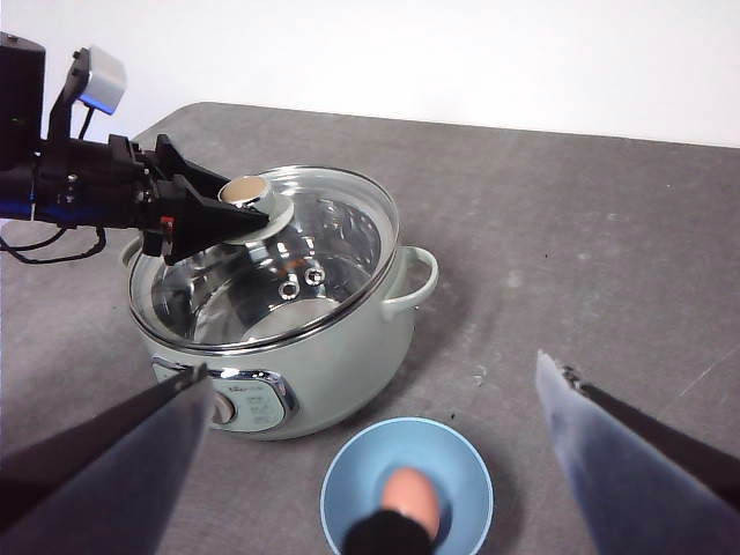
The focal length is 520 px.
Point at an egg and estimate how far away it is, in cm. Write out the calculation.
Position in the image: (411, 496)
Opposite edges: (387, 480), (439, 512)
Size in pixels = sqrt((439 - 387)**2 + (512 - 480)**2) = 61 px
Actual size ~ 4.3 cm
Depth = focal length * actual size / size in pixels = 520 * 4.3 / 61 = 36.7 cm
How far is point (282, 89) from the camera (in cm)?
96.7
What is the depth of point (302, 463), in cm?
45.1
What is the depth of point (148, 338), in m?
0.40
